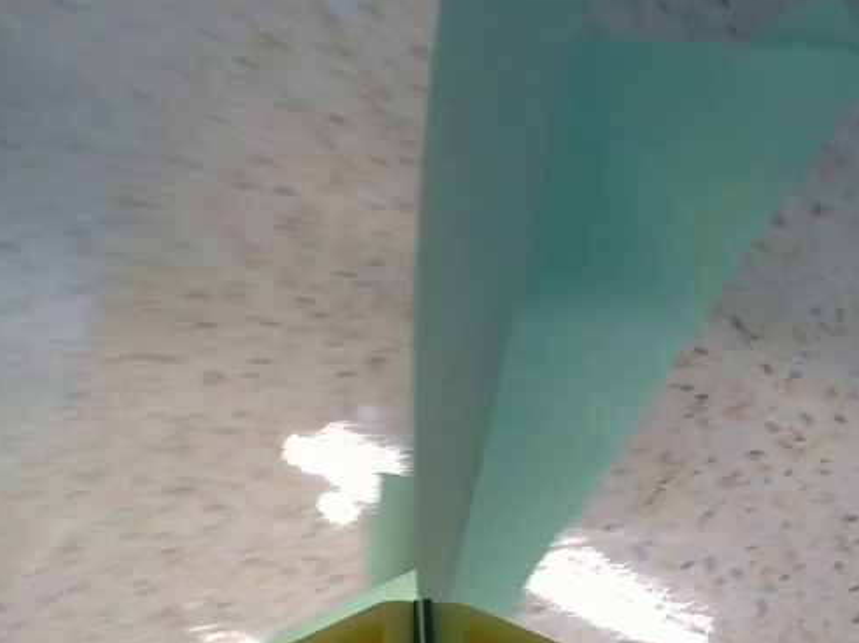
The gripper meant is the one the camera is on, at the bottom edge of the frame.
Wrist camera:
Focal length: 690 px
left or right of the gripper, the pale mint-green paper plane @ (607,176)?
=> right
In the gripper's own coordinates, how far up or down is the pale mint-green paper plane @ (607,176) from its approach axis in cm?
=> 5 up
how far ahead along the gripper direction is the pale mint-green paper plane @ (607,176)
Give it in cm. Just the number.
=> 8
